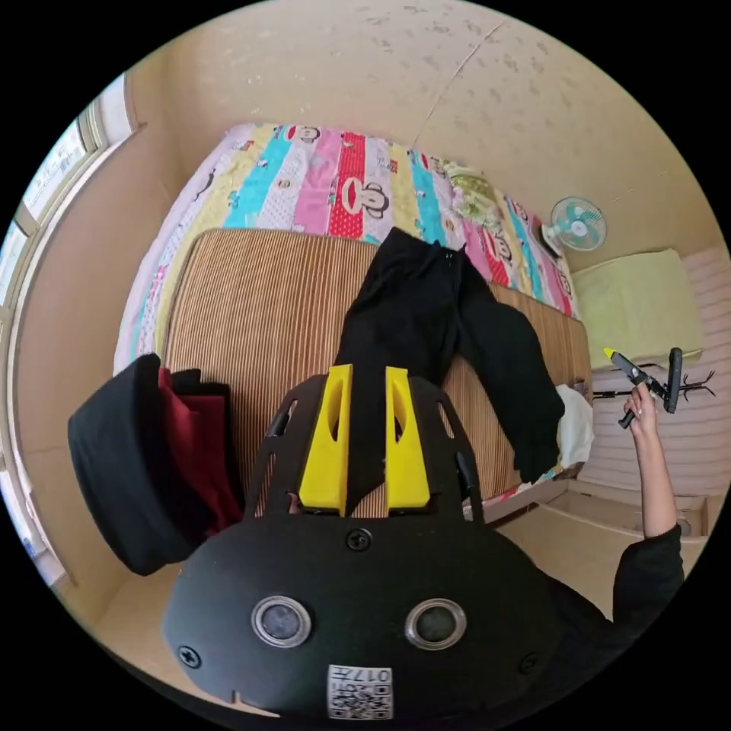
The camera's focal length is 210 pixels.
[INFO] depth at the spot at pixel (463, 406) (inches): 24.3
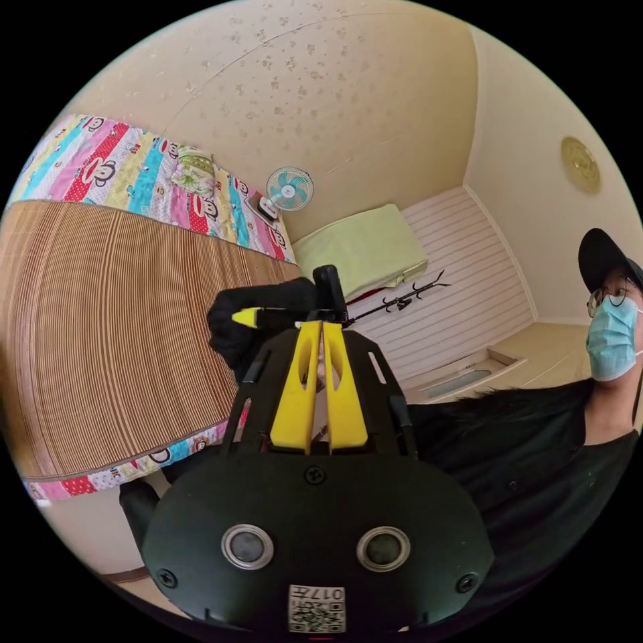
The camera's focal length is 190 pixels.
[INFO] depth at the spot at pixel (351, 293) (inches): 87.6
